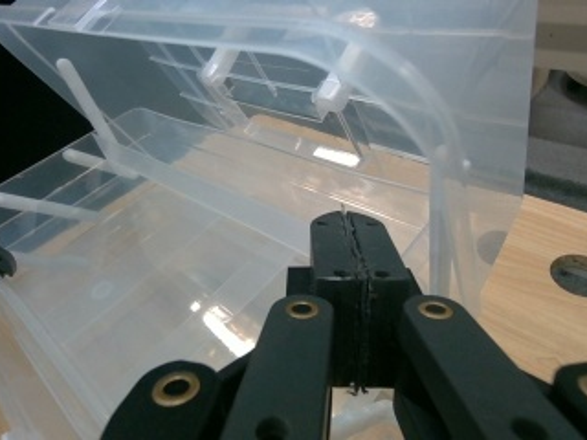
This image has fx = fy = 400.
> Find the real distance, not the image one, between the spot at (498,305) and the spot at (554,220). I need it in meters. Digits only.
0.129
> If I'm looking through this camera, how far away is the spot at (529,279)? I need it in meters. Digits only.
0.354
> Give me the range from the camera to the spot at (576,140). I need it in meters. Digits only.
1.397
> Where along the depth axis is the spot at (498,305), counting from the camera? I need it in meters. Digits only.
0.343
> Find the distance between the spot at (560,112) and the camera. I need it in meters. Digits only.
1.543
